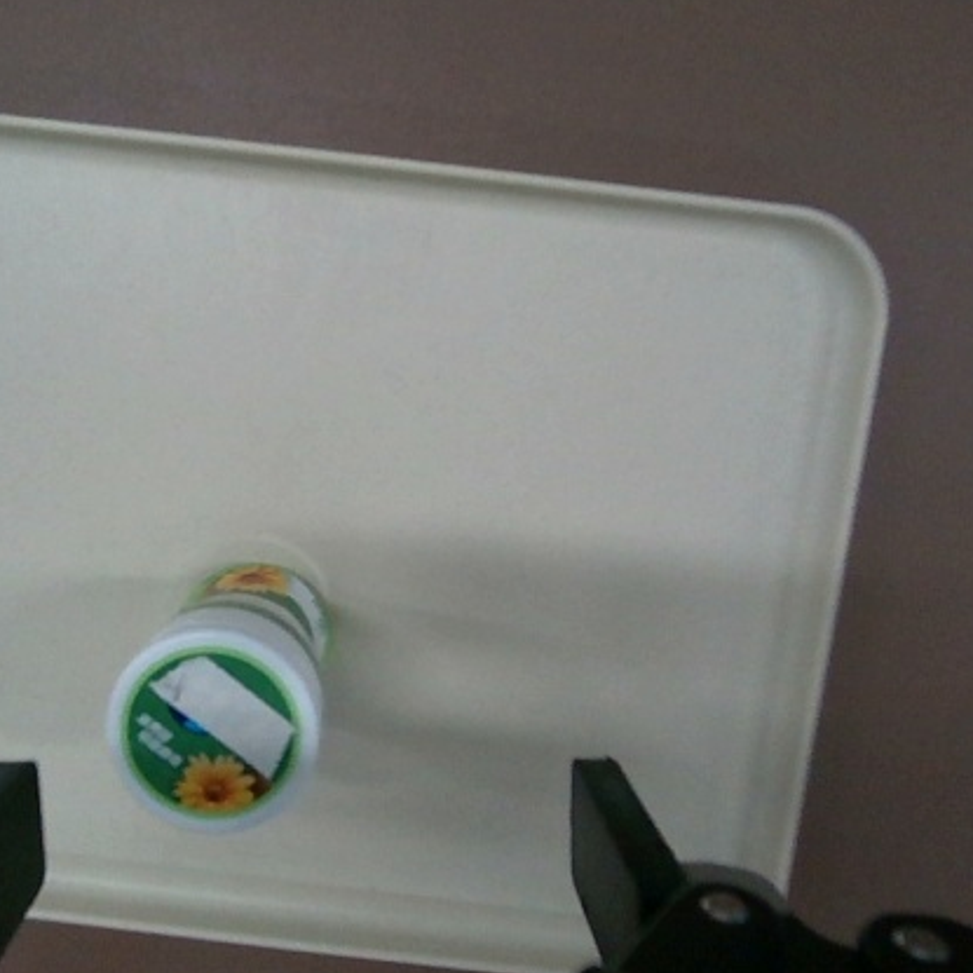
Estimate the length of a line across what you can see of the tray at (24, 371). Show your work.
Actual size ≈ 26.9 cm
Edges: (212, 936), (303, 151)
Apparent size = √((303 − 212)² + (936 − 151)²) = 790 px
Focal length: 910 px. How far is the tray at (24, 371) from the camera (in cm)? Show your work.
Distance from the camera = focal length × actual size / apparent size = 910 × 26.9 / 790 = 31.0 cm
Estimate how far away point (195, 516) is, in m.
0.30
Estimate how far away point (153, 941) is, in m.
0.32
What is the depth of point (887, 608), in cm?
30.7
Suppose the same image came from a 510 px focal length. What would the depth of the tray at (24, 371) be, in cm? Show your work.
Distance from the camera = focal length × actual size / apparent size = 510 × 26.9 / 790 = 17.4 cm
